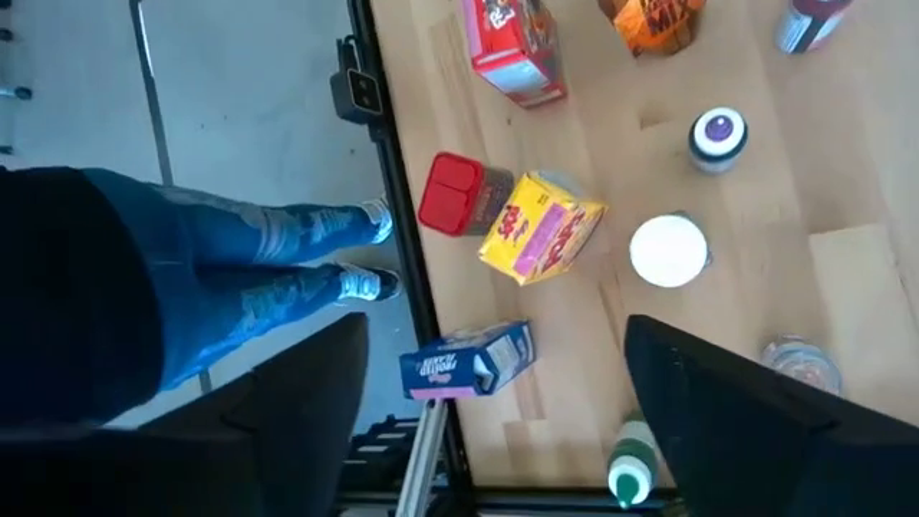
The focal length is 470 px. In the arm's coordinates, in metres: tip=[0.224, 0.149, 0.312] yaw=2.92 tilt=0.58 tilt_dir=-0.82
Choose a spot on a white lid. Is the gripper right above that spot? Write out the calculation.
White lid: at (668, 249)
Going straight down, the gripper lands at: (635, 270)
Error right in the picture: about 0.019 m
Error up in the picture: about 0.015 m
Picture right, in the arm's axes = (cos(yaw), sin(yaw)) = (cos(2.92), sin(2.92)) = (-0.976, 0.220)
Picture up, in the arm's axes = (-sin(yaw), cos(yaw)) = (-0.220, -0.976)
Move = error right * picture right + error up * picture up = 0.019 * (-0.976, 0.220) + 0.015 * (-0.220, -0.976) = (-0.022, -0.010) m
New position = tip + move = (0.224, 0.149) + (-0.022, -0.010) = (0.202, 0.139) m
Distance to move = sqrt((-0.022)^2 + (-0.010)^2) = 0.024 m
Lined up (within 0.02 m)? 0.024 >= 0.02, so no
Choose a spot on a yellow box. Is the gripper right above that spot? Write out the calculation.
Yellow box: at (540, 230)
Going straight down, the gripper lands at: (635, 270)
Error right in the picture: about -0.058 m
Error up in the picture: about 0.026 m
Picture right, in the arm's axes = (cos(yaw), sin(yaw)) = (cos(2.92), sin(2.92)) = (-0.976, 0.220)
Picture up, in the arm's axes = (-sin(yaw), cos(yaw)) = (-0.220, -0.976)
Move = error right * picture right + error up * picture up = -0.058 * (-0.976, 0.220) + 0.026 * (-0.220, -0.976) = (0.051, -0.038) m
New position = tip + move = (0.224, 0.149) + (0.051, -0.038) = (0.275, 0.111) m
Distance to move = sqrt(0.051^2 + (-0.038)^2) = 0.064 m
Lined up (within 0.02 m)? 0.064 >= 0.02, so no
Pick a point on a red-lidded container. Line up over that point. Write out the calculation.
Red-lidded container: at (470, 187)
Going straight down, the gripper lands at: (635, 270)
Error right in the picture: about -0.132 m
Error up in the picture: about 0.062 m
Picture right, in the arm's axes = (cos(yaw), sin(yaw)) = (cos(2.92), sin(2.92)) = (-0.976, 0.220)
Picture up, in the arm's axes = (-sin(yaw), cos(yaw)) = (-0.220, -0.976)
Move = error right * picture right + error up * picture up = -0.132 * (-0.976, 0.220) + 0.062 * (-0.220, -0.976) = (0.115, -0.090) m
New position = tip + move = (0.224, 0.149) + (0.115, -0.090) = (0.339, 0.059) m
Distance to move = sqrt(0.115^2 + (-0.090)^2) = 0.146 m
Lined up before the move (within 0.02 m)? 0.146 >= 0.02, so no
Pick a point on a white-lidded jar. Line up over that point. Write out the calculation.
White-lidded jar: at (720, 131)
Going straight down, the gripper lands at: (635, 270)
Error right in the picture: about 0.046 m
Error up in the picture: about 0.086 m
Picture right, in the arm's axes = (cos(yaw), sin(yaw)) = (cos(2.92), sin(2.92)) = (-0.976, 0.220)
Picture up, in the arm's axes = (-sin(yaw), cos(yaw)) = (-0.220, -0.976)
Move = error right * picture right + error up * picture up = 0.046 * (-0.976, 0.220) + 0.086 * (-0.220, -0.976) = (-0.064, -0.074) m
New position = tip + move = (0.224, 0.149) + (-0.064, -0.074) = (0.160, 0.075) m
Distance to move = sqrt((-0.064)^2 + (-0.074)^2) = 0.098 m
Lined up before the move (within 0.02 m)? 0.098 >= 0.02, so no
